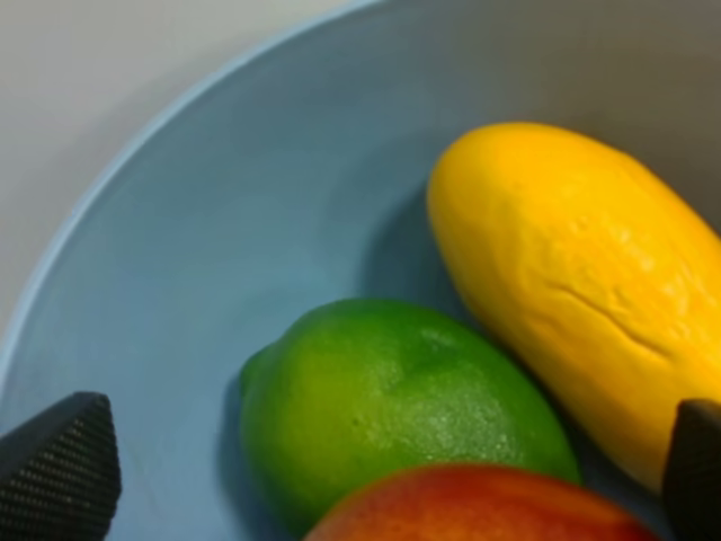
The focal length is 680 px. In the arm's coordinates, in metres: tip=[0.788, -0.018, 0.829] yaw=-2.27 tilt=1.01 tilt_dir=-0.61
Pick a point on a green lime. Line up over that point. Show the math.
Green lime: pixel (395, 393)
Where the gripper would land: (398, 478)
Offset right in the image ≈ 0.001 m
Offset up in the image ≈ 0.018 m
Image right, in the arm's axes = (cos(yaw), sin(yaw)) = (cos(-2.27), sin(-2.27)) = (-0.644, -0.765)
Image up, in the arm's axes = (-sin(yaw), cos(yaw)) = (0.765, -0.644)
Move = offset right * image right + offset up * image up = 0.001 * (-0.644, -0.765) + 0.018 * (0.765, -0.644) = (0.013, -0.012) m
New position = tip + move = (0.788, -0.018) + (0.013, -0.012) = (0.801, -0.030) m
Distance to move = sqrt(0.013^2 + (-0.012)^2) = 0.018 m
Lined up already (within 0.02 m)? 0.018 < 0.02, so yes
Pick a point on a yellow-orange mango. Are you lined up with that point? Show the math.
Yellow-orange mango: pixel (573, 282)
Where the gripper would land: (398, 478)
Offset right in the image ≈ 0.042 m
Offset up in the image ≈ 0.040 m
Image right, in the arm's axes = (cos(yaw), sin(yaw)) = (cos(-2.27), sin(-2.27)) = (-0.644, -0.765)
Image up, in the arm's axes = (-sin(yaw), cos(yaw)) = (0.765, -0.644)
Move = offset right * image right + offset up * image up = 0.042 * (-0.644, -0.765) + 0.040 * (0.765, -0.644) = (0.004, -0.058) m
New position = tip + move = (0.788, -0.018) + (0.004, -0.058) = (0.792, -0.076) m
Distance to move = sqrt(0.004^2 + (-0.058)^2) = 0.058 m
Lined up (within 0.02 m)? 0.058 >= 0.02, so no
